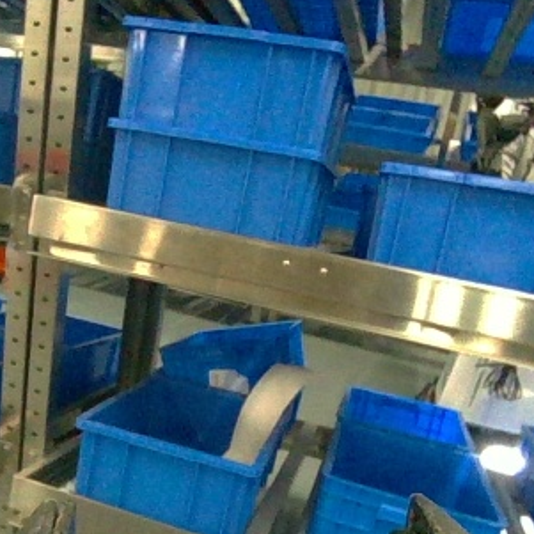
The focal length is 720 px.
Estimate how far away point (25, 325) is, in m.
1.478
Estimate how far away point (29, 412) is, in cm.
153.8
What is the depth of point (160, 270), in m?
1.183
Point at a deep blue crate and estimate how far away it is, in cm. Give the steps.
Pixel: (529, 238)
Edge pixels: (498, 284), (515, 182)
Size in the image = sqrt((515 - 498)^2 + (284 - 182)^2) = 103 px
Actual size: about 14.8 cm
Depth = focal length * actual size / size in the image = 720 * 14.8 / 103 = 103.5 cm
